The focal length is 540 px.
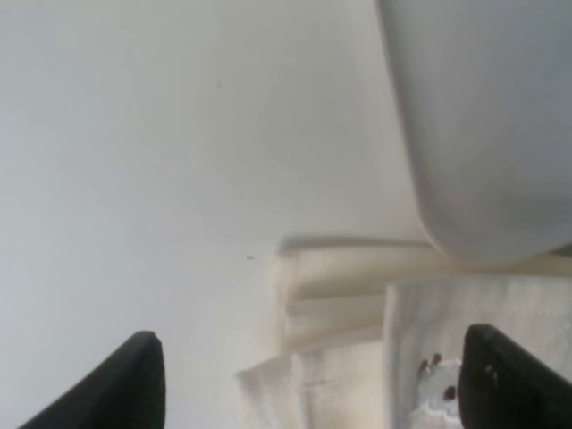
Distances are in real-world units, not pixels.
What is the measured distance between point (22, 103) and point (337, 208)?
4.61 inches

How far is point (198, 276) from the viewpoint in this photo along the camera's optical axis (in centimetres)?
21.1

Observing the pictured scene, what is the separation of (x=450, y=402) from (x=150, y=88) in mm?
162

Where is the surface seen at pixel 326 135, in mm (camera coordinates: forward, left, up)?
(204, -13, 31)

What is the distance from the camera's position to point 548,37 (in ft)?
0.658

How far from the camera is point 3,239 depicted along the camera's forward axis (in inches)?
7.60

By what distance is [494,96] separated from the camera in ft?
0.668

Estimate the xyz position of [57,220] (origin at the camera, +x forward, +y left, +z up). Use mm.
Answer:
(195, 83, -1)

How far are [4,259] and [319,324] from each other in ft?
0.391

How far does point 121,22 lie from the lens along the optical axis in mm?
184

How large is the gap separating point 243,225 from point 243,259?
1.4 centimetres

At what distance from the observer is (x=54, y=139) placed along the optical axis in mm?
189

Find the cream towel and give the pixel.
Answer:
[339, 357]

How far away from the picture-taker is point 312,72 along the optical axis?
0.198 m

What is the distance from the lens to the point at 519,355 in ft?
0.337
